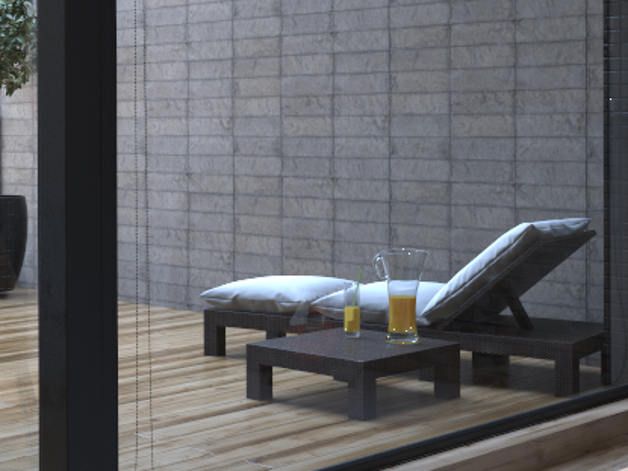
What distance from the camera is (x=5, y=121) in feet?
10.9

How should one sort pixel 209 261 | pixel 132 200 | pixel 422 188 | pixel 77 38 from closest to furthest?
pixel 77 38, pixel 132 200, pixel 209 261, pixel 422 188

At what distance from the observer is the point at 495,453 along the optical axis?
403 cm

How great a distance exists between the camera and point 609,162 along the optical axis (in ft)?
15.4

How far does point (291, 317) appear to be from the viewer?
3.53 meters

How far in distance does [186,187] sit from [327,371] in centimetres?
72

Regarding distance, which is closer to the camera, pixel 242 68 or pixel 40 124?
pixel 40 124

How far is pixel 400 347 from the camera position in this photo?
388cm

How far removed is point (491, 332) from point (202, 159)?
1351 mm

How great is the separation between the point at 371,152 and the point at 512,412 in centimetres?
108

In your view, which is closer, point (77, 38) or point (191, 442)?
point (77, 38)

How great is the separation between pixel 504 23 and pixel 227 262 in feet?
4.55

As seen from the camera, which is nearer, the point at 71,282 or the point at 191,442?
the point at 71,282

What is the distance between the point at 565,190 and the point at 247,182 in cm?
150

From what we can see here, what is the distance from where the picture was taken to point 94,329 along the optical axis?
2982 millimetres

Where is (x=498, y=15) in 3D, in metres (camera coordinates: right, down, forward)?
(0.57, -0.68, 4.17)

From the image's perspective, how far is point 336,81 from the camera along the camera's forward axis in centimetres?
361

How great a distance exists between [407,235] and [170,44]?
3.44ft

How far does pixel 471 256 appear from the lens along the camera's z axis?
4120mm

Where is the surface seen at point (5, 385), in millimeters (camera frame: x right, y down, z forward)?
(-776, 376, 3371)

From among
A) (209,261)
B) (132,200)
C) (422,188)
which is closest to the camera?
(132,200)

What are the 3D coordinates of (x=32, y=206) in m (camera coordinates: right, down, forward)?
(-0.67, -0.07, 3.16)

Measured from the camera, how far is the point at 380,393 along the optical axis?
382 centimetres
